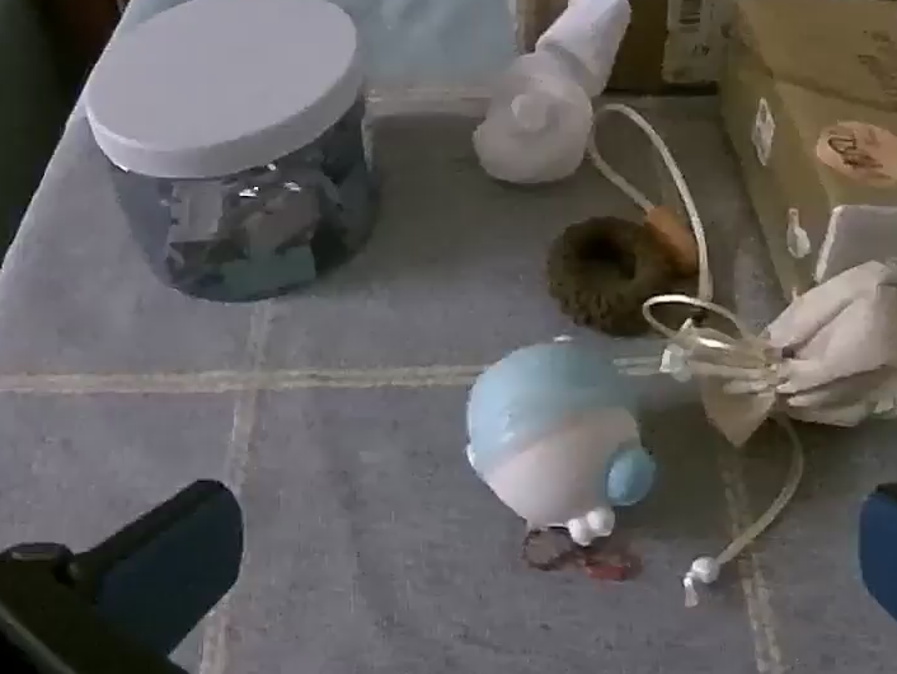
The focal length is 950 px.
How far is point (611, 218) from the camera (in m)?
0.33
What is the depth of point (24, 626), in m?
0.07
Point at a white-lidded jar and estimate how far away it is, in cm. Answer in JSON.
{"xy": [228, 110], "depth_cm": 28.5}
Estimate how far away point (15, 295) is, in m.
0.32
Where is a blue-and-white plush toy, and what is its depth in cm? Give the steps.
Location: (552, 431)
Opposite edges: (490, 364), (629, 504)
Size in the image = sqrt((629 - 490)^2 + (504 - 364)^2) = 197 px
Real size: about 5.2 cm
Distance from the camera = focal length * real size / size in the image = 950 * 5.2 / 197 = 25.1 cm
